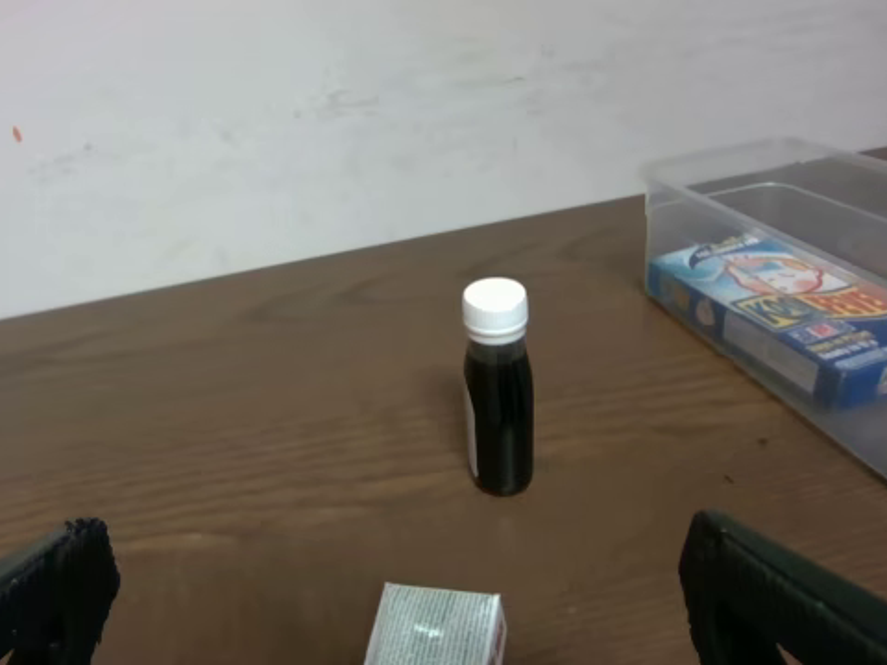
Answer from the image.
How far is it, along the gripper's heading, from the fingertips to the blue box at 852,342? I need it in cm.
19.7

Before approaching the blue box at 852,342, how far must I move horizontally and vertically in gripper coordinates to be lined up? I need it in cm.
23.7 to the right; 6.4 down

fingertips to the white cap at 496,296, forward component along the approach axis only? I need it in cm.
18.5

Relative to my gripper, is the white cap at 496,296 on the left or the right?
right

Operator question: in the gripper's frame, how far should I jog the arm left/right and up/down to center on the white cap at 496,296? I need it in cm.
5.2 to the right; 3.4 down

